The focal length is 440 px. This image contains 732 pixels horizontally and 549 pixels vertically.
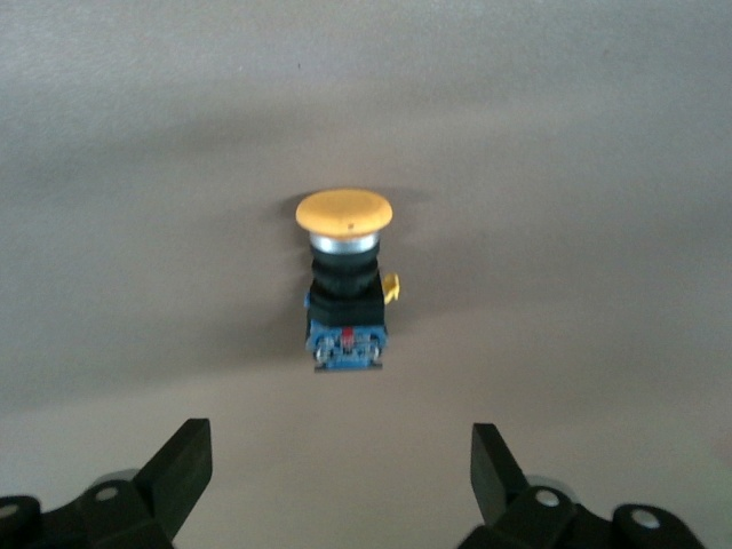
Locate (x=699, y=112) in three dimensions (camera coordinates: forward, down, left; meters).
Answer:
(0.190, -0.072, -0.142)

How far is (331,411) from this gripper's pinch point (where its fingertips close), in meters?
0.09

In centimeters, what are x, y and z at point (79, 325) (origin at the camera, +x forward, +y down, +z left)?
(21.4, 2.2, 14.1)

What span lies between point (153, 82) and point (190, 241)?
0.07m

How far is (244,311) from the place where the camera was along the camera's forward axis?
0.22 m

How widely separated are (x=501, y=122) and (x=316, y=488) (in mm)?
239

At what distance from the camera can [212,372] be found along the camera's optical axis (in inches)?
9.18

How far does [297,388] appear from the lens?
0.24 m

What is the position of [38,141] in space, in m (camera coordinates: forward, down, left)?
(0.175, -0.055, 0.132)

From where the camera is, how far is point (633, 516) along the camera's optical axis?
96 millimetres

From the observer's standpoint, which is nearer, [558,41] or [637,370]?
[558,41]

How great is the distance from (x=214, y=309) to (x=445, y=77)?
0.15 m

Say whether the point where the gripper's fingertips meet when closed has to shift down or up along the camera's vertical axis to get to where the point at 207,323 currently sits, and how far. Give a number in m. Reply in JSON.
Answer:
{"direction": "up", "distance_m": 0.041}

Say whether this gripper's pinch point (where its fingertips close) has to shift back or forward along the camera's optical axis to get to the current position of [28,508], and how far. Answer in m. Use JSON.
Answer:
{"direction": "back", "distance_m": 0.067}

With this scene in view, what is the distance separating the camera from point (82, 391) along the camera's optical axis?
0.763 ft

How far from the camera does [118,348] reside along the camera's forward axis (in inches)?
8.74

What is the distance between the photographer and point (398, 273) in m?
0.21

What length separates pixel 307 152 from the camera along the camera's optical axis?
0.609 feet

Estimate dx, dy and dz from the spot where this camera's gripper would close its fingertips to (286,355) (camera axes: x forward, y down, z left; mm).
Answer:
(67, -23, 33)

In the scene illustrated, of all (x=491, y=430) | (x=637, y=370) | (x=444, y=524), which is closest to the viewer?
(x=491, y=430)

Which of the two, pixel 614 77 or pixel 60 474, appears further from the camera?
pixel 60 474

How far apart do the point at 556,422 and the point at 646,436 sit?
0.07 meters

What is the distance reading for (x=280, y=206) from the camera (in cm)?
19.6

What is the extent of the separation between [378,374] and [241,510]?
138 mm

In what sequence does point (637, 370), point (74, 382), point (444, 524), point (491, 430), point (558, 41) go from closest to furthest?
1. point (491, 430)
2. point (558, 41)
3. point (74, 382)
4. point (637, 370)
5. point (444, 524)
